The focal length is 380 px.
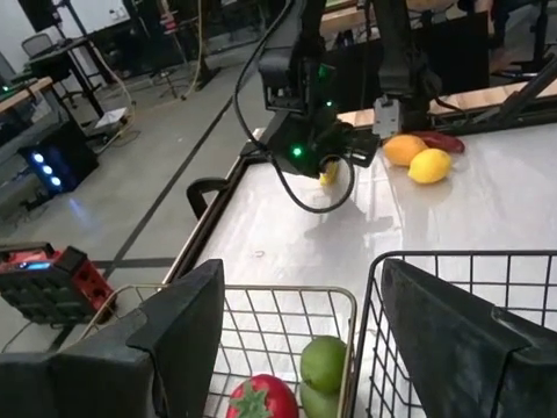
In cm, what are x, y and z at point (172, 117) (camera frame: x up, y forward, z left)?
(101.3, 415.5, 118.5)

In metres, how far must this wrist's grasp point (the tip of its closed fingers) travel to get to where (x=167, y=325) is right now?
0.052

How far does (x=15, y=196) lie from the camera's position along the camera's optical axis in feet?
10.732

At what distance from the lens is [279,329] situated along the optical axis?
480 mm

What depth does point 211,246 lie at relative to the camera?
0.656m

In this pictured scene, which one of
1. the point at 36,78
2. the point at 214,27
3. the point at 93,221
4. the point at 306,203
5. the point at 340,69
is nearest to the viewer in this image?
the point at 306,203

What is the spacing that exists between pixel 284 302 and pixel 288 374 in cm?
10.5

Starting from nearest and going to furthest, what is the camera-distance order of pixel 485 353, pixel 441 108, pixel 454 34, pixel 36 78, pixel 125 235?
1. pixel 485 353
2. pixel 441 108
3. pixel 454 34
4. pixel 125 235
5. pixel 36 78

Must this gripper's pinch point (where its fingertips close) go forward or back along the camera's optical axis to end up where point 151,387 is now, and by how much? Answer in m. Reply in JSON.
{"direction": "back", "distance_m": 0.054}

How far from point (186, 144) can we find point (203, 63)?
215.5cm

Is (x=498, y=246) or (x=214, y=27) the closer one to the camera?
(x=498, y=246)

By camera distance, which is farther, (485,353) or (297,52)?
(297,52)

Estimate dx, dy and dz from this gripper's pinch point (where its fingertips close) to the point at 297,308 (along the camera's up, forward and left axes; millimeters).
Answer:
(-112, 389, -18)

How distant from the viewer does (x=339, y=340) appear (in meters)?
0.361

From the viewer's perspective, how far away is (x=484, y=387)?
0.065 meters

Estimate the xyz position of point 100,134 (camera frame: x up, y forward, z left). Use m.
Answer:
(0.831, 4.110, 1.981)

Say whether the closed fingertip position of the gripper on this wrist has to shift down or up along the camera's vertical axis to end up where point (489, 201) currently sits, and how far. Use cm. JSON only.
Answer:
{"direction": "up", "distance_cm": 3.1}

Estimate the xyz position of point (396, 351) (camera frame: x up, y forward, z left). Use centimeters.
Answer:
(-15.4, 40.7, -12.7)

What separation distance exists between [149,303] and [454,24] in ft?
6.415

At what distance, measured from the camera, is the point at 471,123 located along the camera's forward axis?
0.696 metres

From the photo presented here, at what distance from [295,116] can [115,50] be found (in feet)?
17.409

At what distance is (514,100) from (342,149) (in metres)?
0.328

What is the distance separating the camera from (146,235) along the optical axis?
2414mm

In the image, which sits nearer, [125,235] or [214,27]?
[125,235]

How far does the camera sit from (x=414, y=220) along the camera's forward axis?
1.859 feet

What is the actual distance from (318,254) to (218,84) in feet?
14.625

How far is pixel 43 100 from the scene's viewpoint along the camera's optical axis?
3.531m
